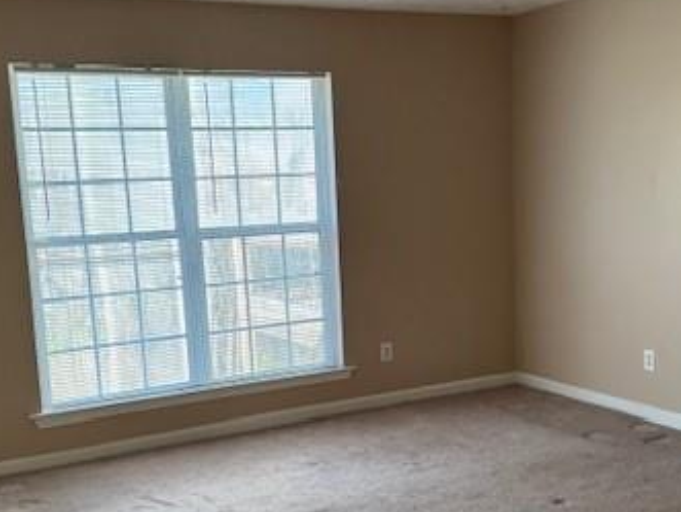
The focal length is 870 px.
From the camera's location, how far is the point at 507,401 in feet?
17.7

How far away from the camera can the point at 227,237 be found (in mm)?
4939

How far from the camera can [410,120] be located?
17.7ft

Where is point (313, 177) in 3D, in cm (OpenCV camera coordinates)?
(-16, -46, 520)

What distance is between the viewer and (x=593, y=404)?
524cm

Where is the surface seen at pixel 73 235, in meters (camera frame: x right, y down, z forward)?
(-1.38, -0.10, 4.52)

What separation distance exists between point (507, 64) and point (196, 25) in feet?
6.83

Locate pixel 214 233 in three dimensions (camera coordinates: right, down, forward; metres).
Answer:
(-0.70, -0.12, 4.89)

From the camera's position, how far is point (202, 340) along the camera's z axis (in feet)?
16.0

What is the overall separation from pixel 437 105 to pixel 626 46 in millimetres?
1164

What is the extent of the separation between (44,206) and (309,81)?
5.50 ft

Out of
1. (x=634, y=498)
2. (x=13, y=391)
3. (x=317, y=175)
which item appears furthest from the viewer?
(x=317, y=175)

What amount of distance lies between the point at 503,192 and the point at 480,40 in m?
0.97

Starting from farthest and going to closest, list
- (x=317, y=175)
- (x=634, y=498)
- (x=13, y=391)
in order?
(x=317, y=175) → (x=13, y=391) → (x=634, y=498)

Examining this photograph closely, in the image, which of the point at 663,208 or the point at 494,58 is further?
the point at 494,58

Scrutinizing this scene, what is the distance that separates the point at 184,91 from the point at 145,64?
0.25 meters

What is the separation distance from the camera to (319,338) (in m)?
5.27

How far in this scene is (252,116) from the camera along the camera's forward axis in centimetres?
497

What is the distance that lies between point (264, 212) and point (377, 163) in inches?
30.4

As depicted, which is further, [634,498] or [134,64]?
[134,64]

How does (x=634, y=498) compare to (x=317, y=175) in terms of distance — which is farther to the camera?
(x=317, y=175)

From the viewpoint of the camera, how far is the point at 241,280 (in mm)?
4996

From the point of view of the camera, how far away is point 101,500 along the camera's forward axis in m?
3.93
